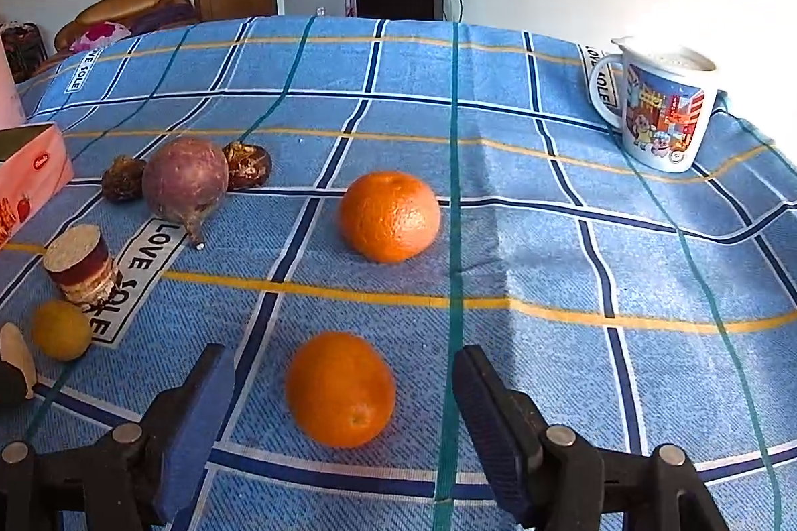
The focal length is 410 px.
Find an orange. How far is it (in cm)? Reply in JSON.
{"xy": [340, 389], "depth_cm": 11.2}
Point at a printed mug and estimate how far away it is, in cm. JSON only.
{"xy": [661, 104], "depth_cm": 23.2}
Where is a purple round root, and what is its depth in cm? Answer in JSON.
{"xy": [187, 185], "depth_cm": 19.4}
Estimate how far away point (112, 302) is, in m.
0.178
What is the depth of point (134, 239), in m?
0.213
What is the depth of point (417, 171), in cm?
25.3
